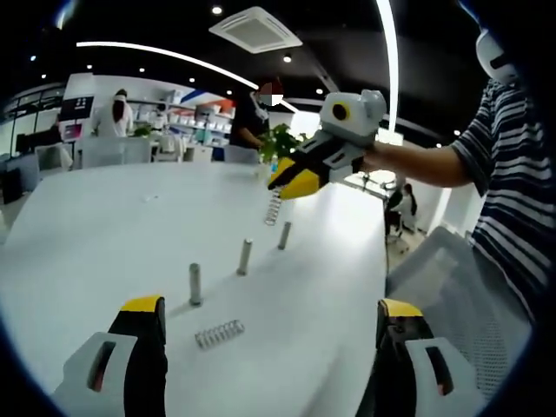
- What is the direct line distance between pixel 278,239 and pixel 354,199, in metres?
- They're about 0.975 metres apart.
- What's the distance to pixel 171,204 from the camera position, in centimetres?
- Its depth is about 43.0 centimetres.
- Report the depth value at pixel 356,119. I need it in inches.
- Pixel 356,119 sits about 7.4 inches away.
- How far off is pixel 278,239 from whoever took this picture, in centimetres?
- Its depth is about 39.9 centimetres.
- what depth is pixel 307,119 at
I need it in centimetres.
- 497.6 centimetres.
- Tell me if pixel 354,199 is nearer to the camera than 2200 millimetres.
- yes
